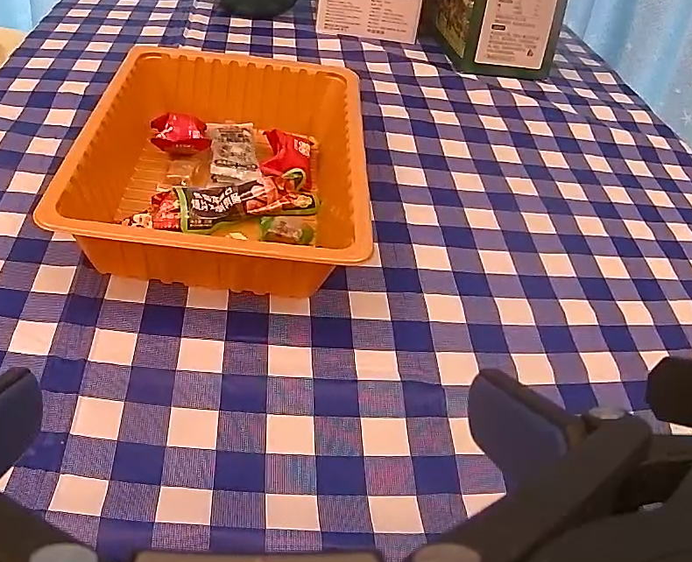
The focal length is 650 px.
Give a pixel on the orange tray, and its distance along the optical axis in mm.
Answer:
[99,187], 452 mm

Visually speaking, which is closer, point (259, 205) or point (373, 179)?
point (259, 205)

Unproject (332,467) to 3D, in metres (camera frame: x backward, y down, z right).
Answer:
(-0.360, 0.106, -0.006)

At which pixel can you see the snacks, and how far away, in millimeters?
(230, 197), 486 millimeters

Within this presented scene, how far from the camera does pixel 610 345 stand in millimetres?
465

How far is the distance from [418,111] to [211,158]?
0.243m

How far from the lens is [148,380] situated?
14.96 inches

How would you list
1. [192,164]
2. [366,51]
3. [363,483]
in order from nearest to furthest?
[363,483] < [192,164] < [366,51]

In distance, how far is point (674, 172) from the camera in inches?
26.58

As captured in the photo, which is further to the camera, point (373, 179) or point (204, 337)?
point (373, 179)

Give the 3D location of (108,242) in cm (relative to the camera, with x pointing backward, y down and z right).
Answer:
(-39.8, -2.4, -15.1)

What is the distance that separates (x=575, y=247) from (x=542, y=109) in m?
0.238

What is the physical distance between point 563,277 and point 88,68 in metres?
0.521

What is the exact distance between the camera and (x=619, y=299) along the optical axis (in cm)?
50.6

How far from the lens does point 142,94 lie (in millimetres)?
553

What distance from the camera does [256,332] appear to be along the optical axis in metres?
0.425

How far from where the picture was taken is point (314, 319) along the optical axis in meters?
0.442

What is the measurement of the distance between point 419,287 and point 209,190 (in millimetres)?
176

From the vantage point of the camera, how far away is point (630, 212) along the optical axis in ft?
1.981

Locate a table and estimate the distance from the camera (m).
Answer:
[537, 222], 0.567 m
